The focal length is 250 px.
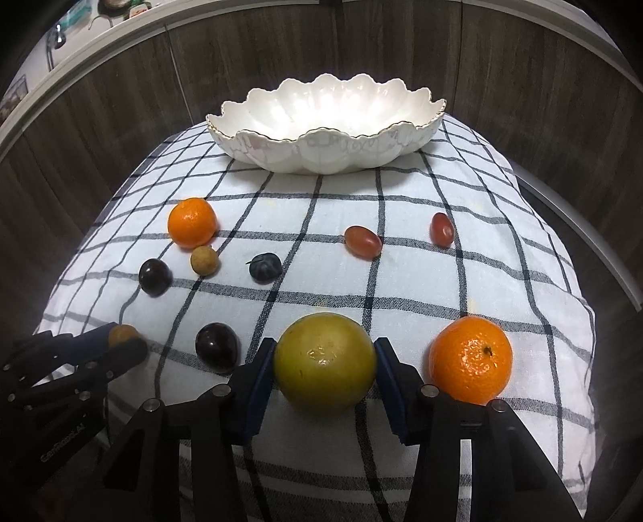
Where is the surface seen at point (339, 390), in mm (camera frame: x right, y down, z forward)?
(6, 44, 88)

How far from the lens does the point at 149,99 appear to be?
334mm

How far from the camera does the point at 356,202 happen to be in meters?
0.209

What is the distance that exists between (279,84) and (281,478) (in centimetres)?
74.1

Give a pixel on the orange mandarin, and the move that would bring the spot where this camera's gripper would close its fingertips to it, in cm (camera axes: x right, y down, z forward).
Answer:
(471, 359), offset (6.4, 0.0, -3.7)

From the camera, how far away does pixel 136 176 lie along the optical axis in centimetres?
29.9

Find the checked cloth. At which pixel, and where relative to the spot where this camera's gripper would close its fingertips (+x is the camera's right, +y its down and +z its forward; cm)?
(402, 281), offset (5.0, -3.3, 2.8)

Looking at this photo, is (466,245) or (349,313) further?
(466,245)

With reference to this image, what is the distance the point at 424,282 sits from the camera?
0.154 meters

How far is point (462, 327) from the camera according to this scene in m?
0.104

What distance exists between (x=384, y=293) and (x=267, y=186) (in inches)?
6.42

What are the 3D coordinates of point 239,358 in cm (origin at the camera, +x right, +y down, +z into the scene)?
(-4.9, 4.8, 13.3)

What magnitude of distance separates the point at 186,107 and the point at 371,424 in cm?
65.4

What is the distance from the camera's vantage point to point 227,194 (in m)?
0.237

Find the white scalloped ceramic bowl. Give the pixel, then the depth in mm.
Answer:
(325, 132), 154 mm

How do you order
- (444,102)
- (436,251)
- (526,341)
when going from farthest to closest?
(444,102) > (436,251) > (526,341)

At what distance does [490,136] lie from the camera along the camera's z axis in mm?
353

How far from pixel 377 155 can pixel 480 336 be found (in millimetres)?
163

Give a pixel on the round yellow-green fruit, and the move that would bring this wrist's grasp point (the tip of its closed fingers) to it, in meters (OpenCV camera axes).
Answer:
[325, 361], offset (-0.001, -0.004, -0.040)

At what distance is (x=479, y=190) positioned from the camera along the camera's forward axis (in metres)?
0.203

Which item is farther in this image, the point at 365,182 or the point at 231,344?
the point at 365,182
